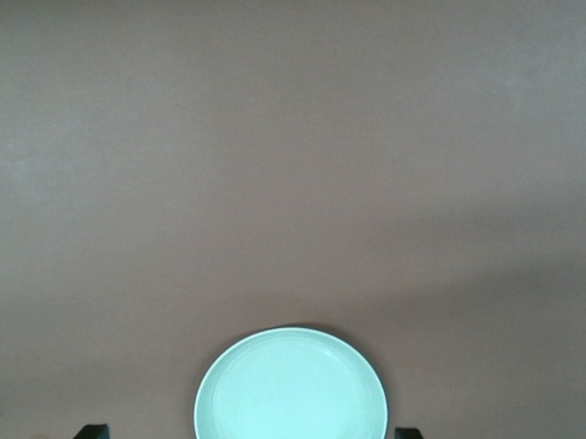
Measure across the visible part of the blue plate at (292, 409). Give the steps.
Actual size ≈ 19.8 cm
Edge pixels: (195, 415), (387, 415)
Apparent size = 387 - 195 = 192 px
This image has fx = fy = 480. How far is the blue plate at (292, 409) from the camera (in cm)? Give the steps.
Distance from the camera = focal length * actual size / apparent size = 480 * 19.8 / 192 = 49.5 cm
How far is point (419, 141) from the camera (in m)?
0.465
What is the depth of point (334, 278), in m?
0.491
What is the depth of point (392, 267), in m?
0.488
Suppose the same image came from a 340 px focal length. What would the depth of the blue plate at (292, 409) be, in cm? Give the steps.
Distance from the camera = focal length * actual size / apparent size = 340 * 19.8 / 192 = 35.1 cm
